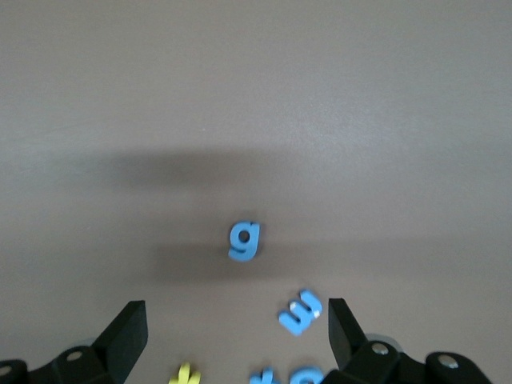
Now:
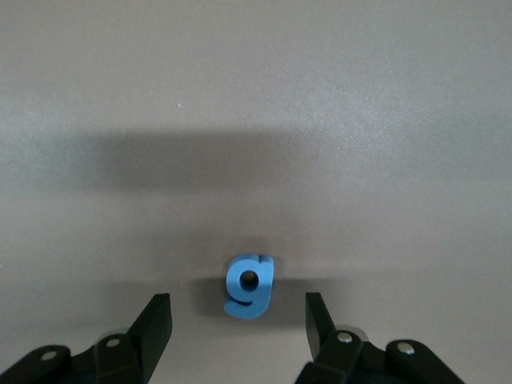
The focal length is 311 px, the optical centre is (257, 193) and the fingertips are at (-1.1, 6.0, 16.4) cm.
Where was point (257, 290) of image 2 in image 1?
[248, 242]
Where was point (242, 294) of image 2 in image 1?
[239, 245]
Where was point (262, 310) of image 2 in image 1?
[251, 255]
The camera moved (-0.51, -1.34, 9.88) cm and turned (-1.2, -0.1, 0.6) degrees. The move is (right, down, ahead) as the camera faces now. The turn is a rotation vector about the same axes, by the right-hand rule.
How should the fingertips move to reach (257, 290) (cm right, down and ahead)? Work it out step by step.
Match in image 1: (248, 242)
Lens distortion: small
With the camera's turn undone = (248, 242) rotated by (1.2, 0.1, -0.6) degrees = (249, 235)
Parallax in y = 235 - 290 = -55 px
Pixels from centre = 235 - 193 = 42 px
Depth = (focal length * move down - pixels from centre * move ahead) / parallax = (311 * (-1.34) - 42 * 9.88) / (-55) = (-416.74 - 414.96) / (-55) = -831.7 / (-55) = 15.1 cm
Right of the camera = (x - centre x) * depth / focal length = (257 - 257) * 15.1 / 311 = 0.0 cm
Down from the camera = (y - centre y) * depth / focal length = (290 - 193) * 15.1 / 311 = 4.7 cm
Offset = (right, down, depth) - fingertips = (0.0, 4.7, 15.1) - (-1.1, 6.0, 16.4) = (1.1, -1.3, -1.3) cm
Between the fingers? maybe
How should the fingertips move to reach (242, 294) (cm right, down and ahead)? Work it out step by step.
Match in image 1: (239, 245)
Lens distortion: small
With the camera's turn undone = (239, 245) rotated by (1.2, 0.1, -0.6) degrees = (240, 239)
Parallax in y = 239 - 294 = -55 px
Pixels from centre = 239 - 193 = 46 px
Depth = (focal length * move down - pixels from centre * move ahead) / parallax = (311 * (-1.34) - 46 * 9.88) / (-55) = (-416.74 - 454.48) / (-55) = -871.22 / (-55) = 15.8 cm
Right of the camera = (x - centre x) * depth / focal length = (242 - 257) * 15.8 / 311 = -0.8 cm
Down from the camera = (y - centre y) * depth / focal length = (294 - 193) * 15.8 / 311 = 5.1 cm
Offset = (right, down, depth) - fingertips = (-0.8, 5.1, 15.8) - (-1.1, 6.0, 16.4) = (0.3, -0.9, -0.6) cm
Between the fingers? yes
